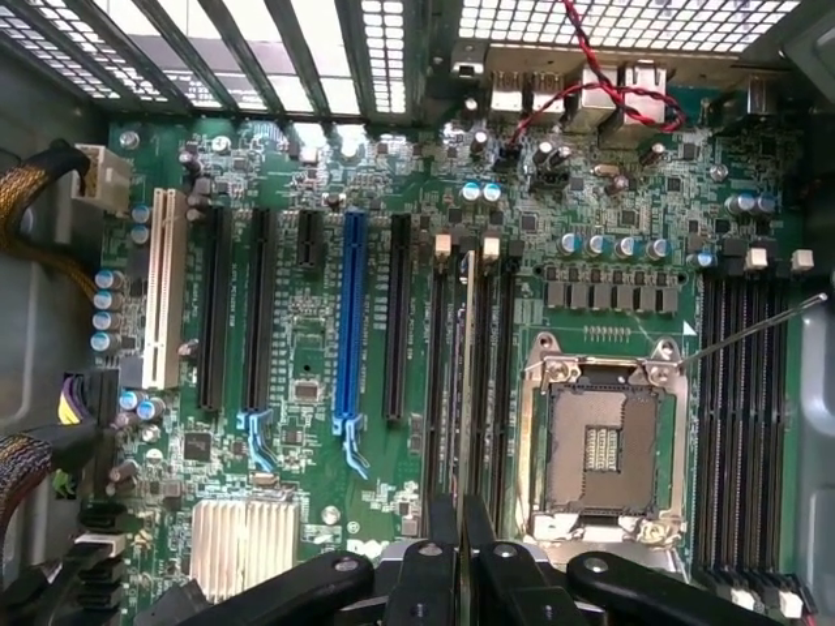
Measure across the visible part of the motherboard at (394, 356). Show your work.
Actual span ≈ 30.9 cm
Edge pixels: (120, 373), (795, 332)
Apparent span = sqrt((795 - 120)^2 + (373 - 332)^2) = 676 px
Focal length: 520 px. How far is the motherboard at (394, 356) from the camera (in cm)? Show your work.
Depth = focal length * actual span / apparent span = 520 * 30.9 / 676 = 23.8 cm
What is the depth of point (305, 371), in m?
0.233
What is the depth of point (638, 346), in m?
0.235
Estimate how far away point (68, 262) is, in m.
0.217
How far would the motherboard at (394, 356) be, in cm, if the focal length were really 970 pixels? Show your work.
Depth = focal length * actual span / apparent span = 970 * 30.9 / 676 = 44.3 cm
